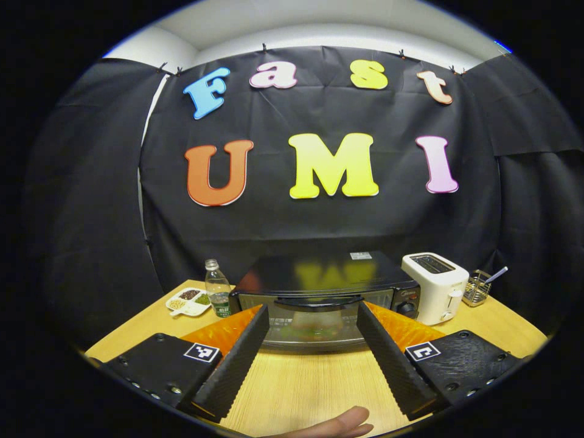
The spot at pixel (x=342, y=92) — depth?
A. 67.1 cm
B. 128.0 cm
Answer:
A.
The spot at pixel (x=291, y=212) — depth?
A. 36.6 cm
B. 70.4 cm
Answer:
B.
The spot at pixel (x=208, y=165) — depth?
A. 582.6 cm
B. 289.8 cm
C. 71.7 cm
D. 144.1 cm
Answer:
C.
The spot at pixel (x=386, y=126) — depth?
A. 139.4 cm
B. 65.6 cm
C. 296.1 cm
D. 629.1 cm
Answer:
B.
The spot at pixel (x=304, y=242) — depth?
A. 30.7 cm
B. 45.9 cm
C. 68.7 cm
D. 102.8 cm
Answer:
C.
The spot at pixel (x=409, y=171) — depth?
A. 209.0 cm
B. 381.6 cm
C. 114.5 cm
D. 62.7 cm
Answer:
D.
